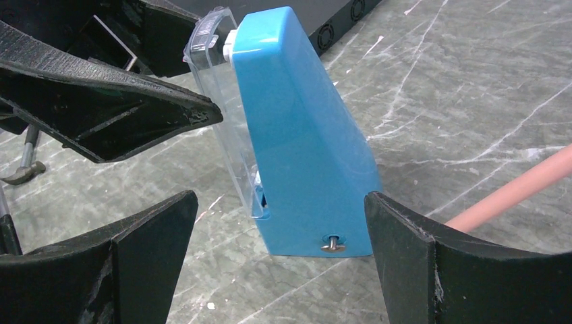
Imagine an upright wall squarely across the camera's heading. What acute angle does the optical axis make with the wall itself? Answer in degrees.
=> approx. 39 degrees
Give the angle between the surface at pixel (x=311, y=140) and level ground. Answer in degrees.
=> approx. 80 degrees
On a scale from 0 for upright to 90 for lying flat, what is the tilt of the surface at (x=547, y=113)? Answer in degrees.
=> approx. 90 degrees
